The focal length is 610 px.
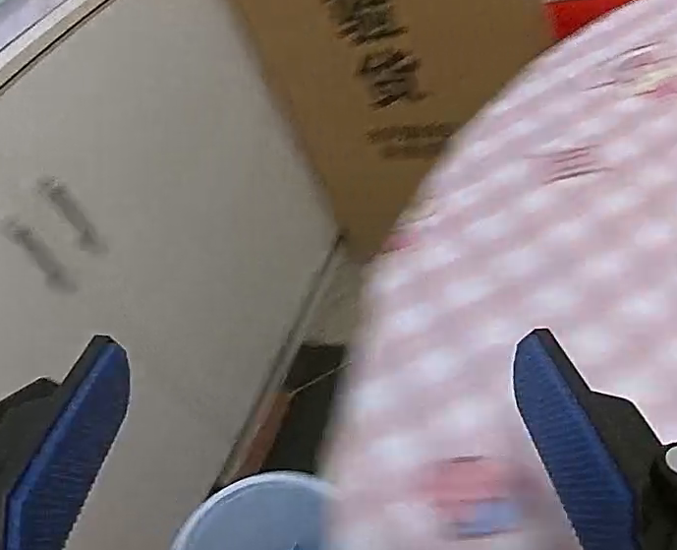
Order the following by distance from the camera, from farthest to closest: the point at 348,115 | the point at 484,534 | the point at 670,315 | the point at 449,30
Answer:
1. the point at 348,115
2. the point at 449,30
3. the point at 670,315
4. the point at 484,534

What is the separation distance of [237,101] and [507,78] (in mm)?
439

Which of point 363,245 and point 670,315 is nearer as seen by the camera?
point 670,315

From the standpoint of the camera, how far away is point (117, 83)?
2.439ft

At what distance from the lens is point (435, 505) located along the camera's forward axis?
0.558 ft

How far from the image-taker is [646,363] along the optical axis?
0.17 m

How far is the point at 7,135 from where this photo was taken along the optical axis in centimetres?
60.8

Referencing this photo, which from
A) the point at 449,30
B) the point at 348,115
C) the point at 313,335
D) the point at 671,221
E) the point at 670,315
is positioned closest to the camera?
the point at 670,315

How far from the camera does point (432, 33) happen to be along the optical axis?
2.734 feet

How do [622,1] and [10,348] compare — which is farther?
[622,1]

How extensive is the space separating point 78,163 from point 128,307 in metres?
0.21

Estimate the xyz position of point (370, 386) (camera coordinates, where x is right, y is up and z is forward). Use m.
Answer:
(0.011, -0.039, 0.209)

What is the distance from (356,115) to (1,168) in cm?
59.5

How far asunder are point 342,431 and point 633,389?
9.5 centimetres

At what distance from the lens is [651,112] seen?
0.25 m

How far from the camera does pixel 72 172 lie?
27.39 inches

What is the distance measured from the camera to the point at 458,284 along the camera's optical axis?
226mm

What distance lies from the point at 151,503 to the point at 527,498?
80.4cm

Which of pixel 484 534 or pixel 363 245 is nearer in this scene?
pixel 484 534

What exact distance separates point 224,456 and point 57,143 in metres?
0.58

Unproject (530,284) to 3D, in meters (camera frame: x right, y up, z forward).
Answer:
(0.069, -0.005, 0.213)

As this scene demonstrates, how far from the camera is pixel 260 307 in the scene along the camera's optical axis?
1.05m

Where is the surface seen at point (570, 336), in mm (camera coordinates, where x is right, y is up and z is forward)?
(77, -22, 192)
